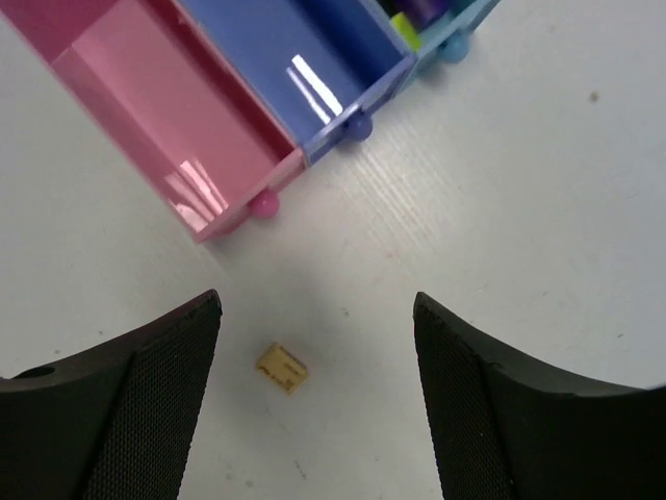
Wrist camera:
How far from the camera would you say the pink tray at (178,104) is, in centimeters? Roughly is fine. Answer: 28 centimeters
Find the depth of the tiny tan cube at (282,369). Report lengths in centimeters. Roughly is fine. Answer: 29 centimeters
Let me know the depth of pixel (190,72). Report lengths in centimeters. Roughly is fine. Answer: 27 centimeters
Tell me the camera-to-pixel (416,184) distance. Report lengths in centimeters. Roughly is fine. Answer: 29 centimeters
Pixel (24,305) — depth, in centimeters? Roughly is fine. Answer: 29 centimeters
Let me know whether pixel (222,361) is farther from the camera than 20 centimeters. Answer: yes
